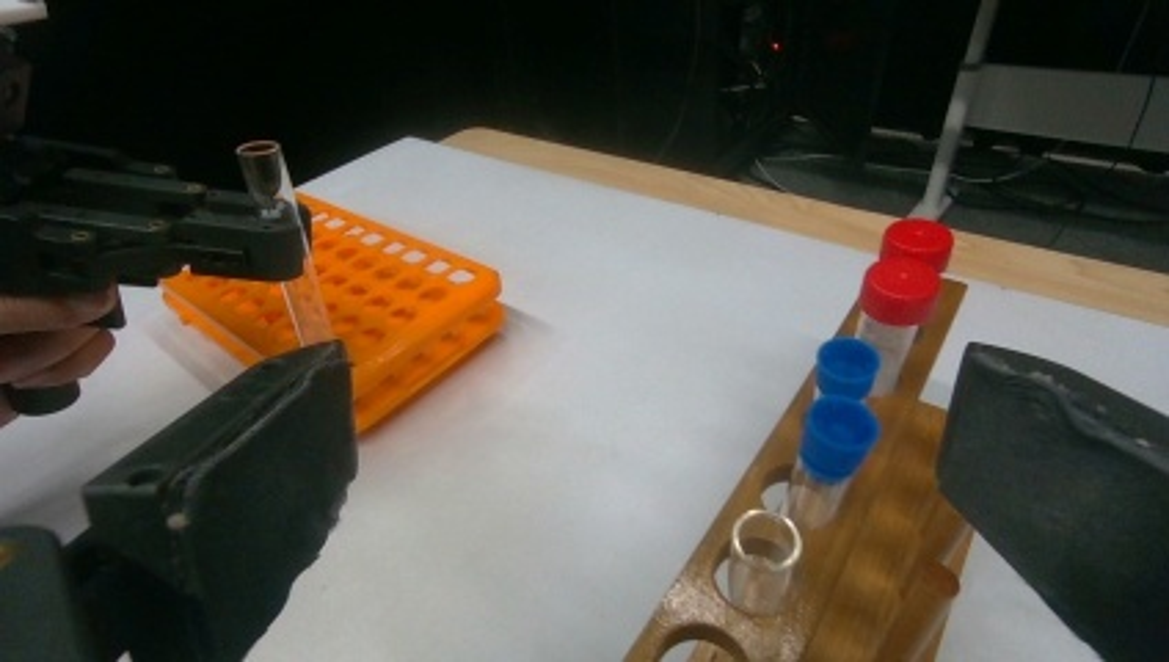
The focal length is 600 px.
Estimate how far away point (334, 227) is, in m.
0.446
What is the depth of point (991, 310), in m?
0.358
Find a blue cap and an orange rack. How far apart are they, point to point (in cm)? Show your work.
Blue cap: pixel (842, 428), depth ≈ 14.6 cm
Orange rack: pixel (414, 310), depth ≈ 33.5 cm
Gap in the image plane ≈ 16.1 cm
Depth gap = 33.5 - 14.6 = 18.9 cm
Distance = √(gap in the image plane² + depth gap²) = √(16.1² + 18.9²) = 24.8 cm
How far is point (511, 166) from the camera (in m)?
0.594
